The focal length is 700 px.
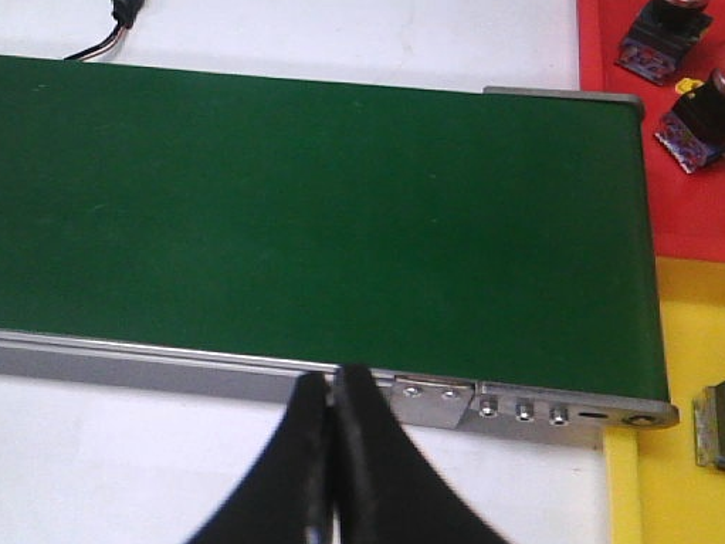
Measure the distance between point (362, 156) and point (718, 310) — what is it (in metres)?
0.20

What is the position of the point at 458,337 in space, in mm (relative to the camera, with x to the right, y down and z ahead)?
(40, 27, 299)

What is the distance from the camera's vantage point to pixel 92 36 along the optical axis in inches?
18.00

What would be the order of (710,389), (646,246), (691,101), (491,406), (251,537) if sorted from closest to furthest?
(251,537), (491,406), (646,246), (710,389), (691,101)

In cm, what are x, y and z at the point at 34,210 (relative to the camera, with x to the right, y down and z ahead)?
(-15.3, -2.8, 32.0)

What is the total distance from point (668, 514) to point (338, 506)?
293mm

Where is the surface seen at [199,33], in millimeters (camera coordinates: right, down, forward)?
(-110, -160, 460)

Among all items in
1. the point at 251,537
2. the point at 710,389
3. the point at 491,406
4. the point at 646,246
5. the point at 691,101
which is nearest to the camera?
the point at 251,537

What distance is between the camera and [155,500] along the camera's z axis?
0.34m

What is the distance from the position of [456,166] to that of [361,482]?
268 mm

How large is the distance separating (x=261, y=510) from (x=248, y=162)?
0.27m

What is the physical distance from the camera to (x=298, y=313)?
11.88 inches

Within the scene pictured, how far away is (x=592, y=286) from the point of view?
0.31m

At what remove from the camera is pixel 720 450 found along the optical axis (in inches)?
12.85

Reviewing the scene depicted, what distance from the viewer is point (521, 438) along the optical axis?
1.148ft

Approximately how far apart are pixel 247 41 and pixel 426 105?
0.553 feet

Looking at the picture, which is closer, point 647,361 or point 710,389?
point 647,361

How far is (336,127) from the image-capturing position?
0.34 metres

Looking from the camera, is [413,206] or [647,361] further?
[413,206]

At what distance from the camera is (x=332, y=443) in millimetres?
90

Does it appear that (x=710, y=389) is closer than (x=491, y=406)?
No

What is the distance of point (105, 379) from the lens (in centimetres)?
34.5

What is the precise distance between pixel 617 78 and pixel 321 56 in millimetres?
188
